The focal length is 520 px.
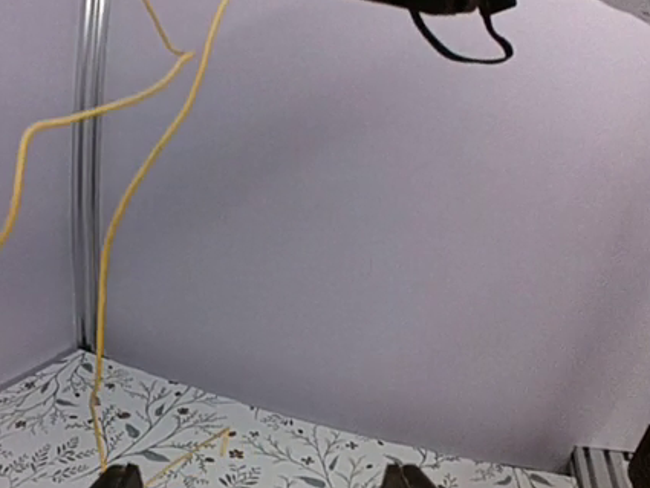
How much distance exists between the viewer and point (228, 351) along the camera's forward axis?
0.71 meters

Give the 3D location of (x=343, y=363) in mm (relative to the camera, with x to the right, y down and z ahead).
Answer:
(25, 154, 663)

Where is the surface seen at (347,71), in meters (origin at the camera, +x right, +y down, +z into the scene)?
(0.029, -0.200, 0.584)

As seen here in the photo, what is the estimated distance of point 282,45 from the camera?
599mm

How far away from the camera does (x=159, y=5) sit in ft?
2.07

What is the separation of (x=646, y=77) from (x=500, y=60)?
0.567 ft

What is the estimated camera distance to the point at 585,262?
1.819 feet

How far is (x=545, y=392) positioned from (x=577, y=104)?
1.122ft

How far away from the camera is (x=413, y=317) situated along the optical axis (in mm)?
625

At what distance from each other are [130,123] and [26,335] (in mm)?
338

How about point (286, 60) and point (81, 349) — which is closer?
point (286, 60)

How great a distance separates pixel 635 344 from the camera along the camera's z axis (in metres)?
0.56

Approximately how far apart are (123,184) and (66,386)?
295 mm

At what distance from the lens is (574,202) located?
54.5cm

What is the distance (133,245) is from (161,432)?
0.29 metres

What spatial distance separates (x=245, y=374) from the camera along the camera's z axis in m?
0.71

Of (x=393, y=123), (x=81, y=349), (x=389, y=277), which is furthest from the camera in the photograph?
(x=81, y=349)

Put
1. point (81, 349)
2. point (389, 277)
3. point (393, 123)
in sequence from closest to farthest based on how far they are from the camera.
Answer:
point (393, 123)
point (389, 277)
point (81, 349)

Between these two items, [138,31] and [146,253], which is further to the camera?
[146,253]

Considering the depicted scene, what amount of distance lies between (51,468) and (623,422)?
0.68m

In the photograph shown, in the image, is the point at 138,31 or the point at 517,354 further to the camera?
the point at 138,31

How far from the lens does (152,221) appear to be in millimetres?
700

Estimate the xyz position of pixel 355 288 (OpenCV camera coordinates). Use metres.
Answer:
(0.038, 0.054, 0.637)
